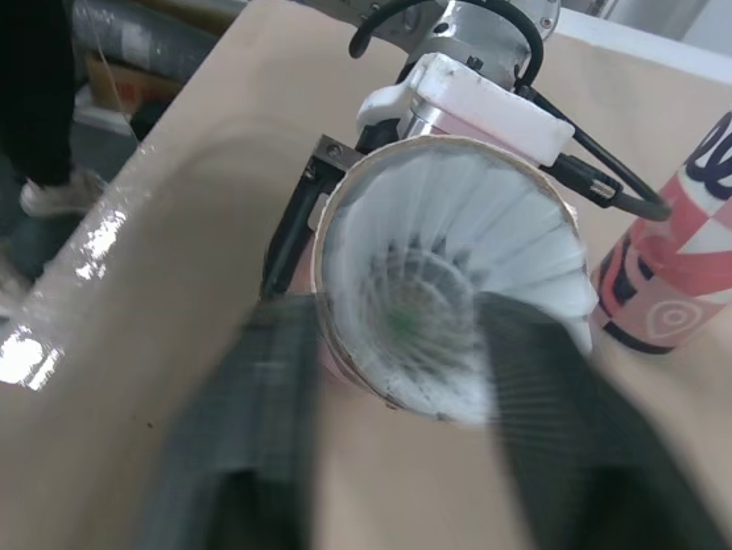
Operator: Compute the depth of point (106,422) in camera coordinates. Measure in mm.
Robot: 201
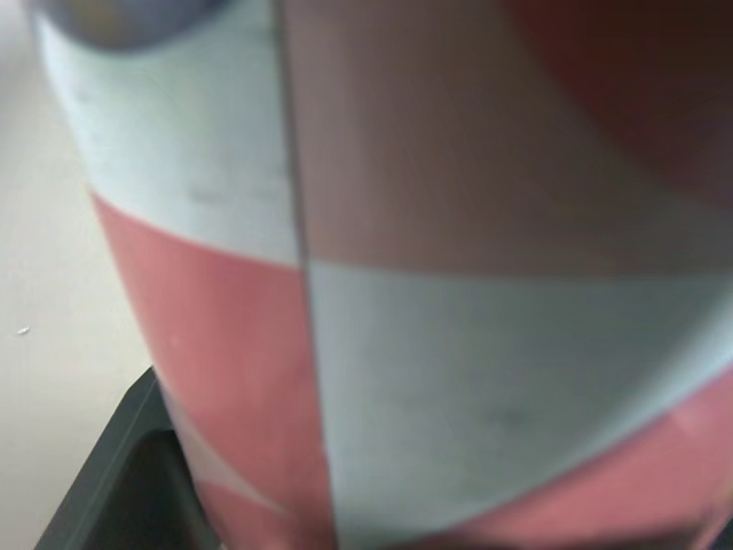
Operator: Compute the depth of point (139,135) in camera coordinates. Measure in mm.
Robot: 70
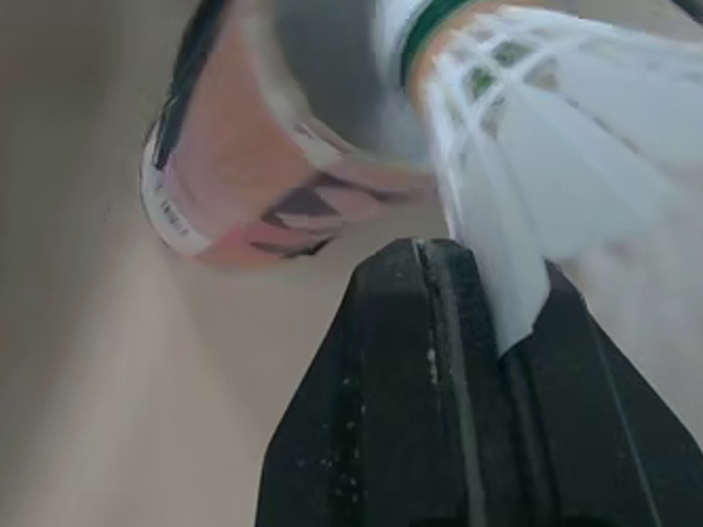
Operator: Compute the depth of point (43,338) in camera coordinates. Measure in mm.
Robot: 231
